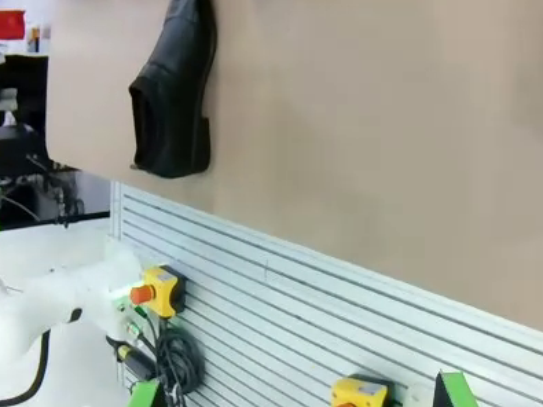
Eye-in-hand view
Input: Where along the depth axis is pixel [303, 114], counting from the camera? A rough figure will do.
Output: 55 cm.
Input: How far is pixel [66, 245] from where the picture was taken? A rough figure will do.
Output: 130 cm.
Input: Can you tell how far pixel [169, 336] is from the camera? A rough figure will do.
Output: 100 cm.
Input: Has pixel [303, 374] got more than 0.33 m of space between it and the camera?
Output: Yes.
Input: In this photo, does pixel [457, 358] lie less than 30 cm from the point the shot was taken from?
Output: No.
